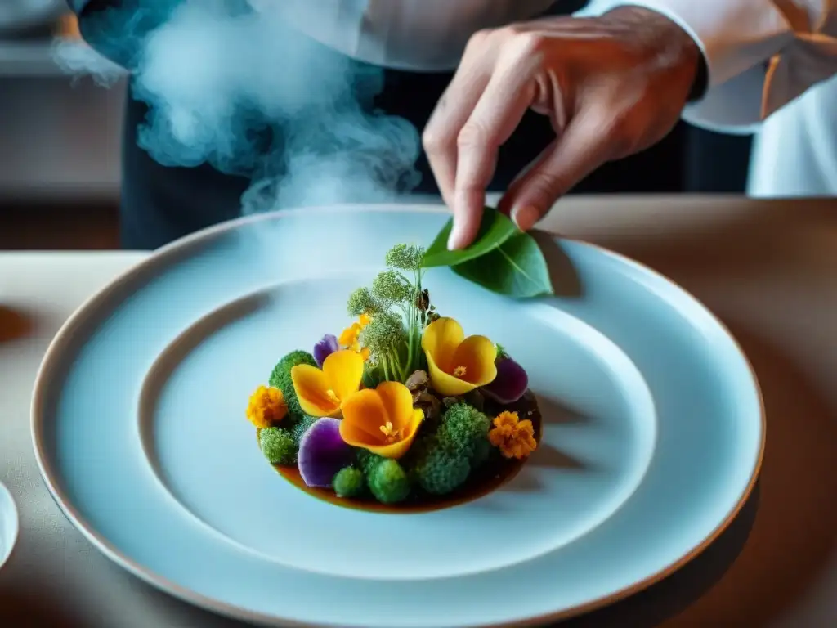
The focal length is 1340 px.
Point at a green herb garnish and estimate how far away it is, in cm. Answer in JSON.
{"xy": [495, 258], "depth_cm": 55.7}
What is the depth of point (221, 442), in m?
0.475
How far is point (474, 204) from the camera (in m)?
0.564
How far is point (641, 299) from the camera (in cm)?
54.4
